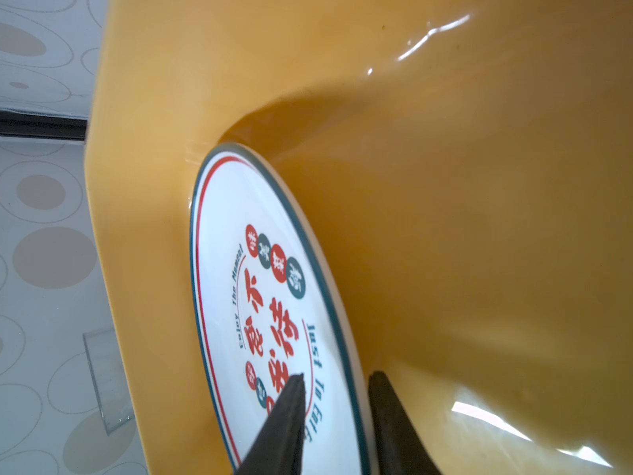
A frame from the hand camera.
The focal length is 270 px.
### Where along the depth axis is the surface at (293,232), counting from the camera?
~86 mm

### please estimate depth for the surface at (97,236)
~202 mm

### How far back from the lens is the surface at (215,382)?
~215 mm

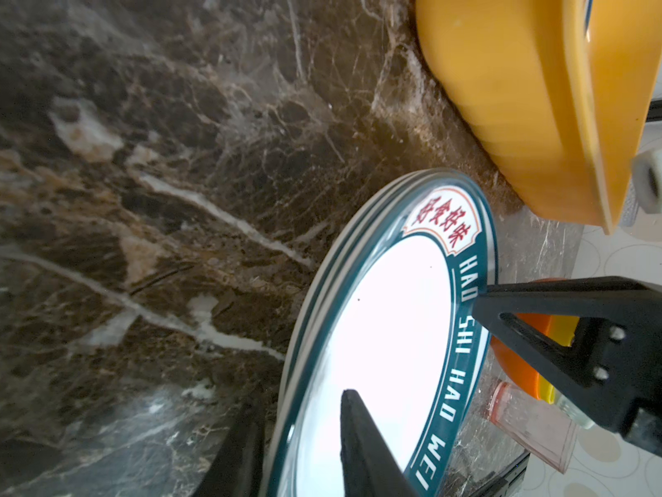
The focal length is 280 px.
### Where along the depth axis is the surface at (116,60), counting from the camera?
~73 mm

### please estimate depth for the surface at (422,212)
~156 mm

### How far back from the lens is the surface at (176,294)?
~95 mm

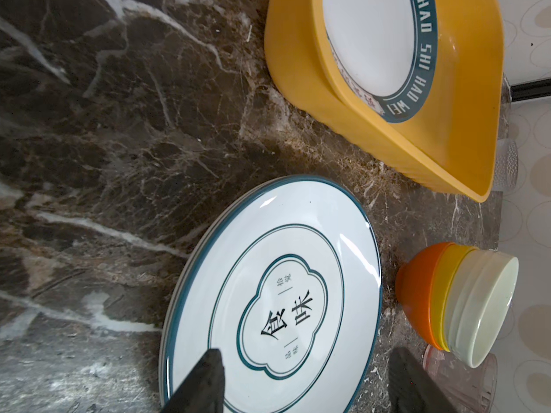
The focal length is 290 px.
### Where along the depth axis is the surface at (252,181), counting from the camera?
~217 mm

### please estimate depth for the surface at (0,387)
~143 mm

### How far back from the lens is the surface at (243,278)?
~201 mm

